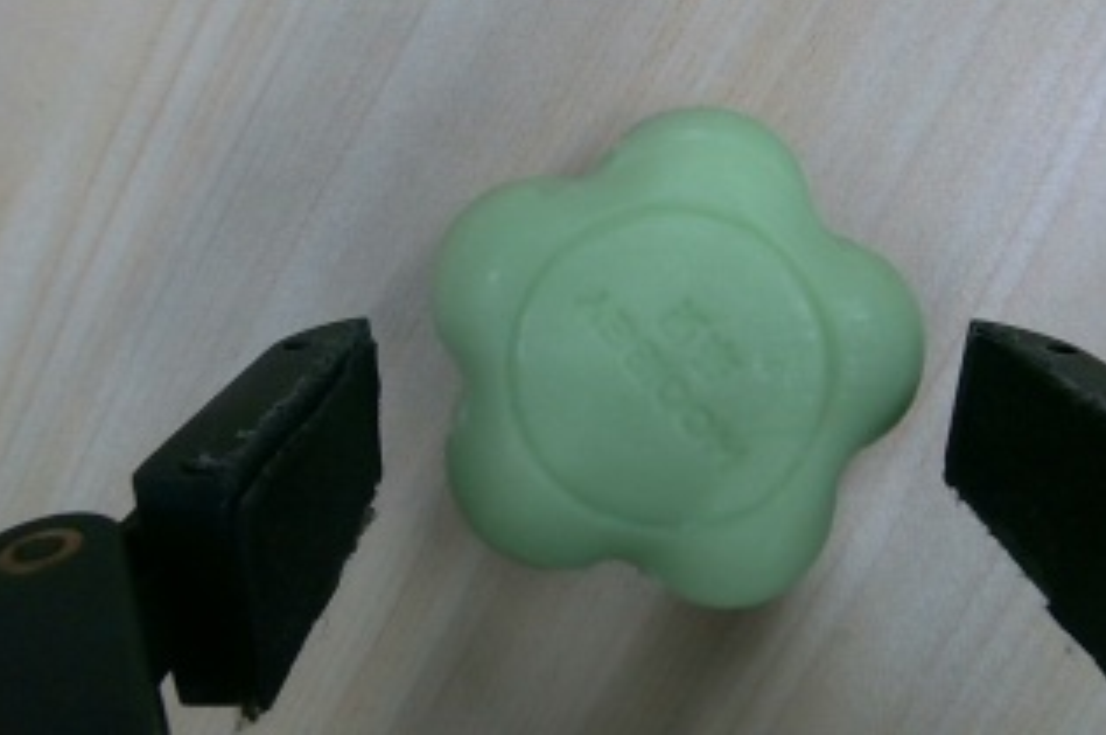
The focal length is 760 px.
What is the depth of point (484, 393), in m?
0.094
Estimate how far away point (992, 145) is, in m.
0.122
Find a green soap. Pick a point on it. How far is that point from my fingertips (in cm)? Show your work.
Where the fingertips would meet: at (663, 365), depth ≈ 11.4 cm
Green soap: at (684, 337), depth ≈ 9.1 cm
Ahead = object depth − fingertip depth = 9.1 − 11.4 = -2.3 cm
Right of the fingertips ≈ 0.1 cm
Down from the fingertips ≈ -0.5 cm
Straight-line distance = √(ahead² + right² + down²) = √((-2.3)² + 0.1² + (-0.5)²) = 2.4 cm
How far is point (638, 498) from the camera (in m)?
0.093
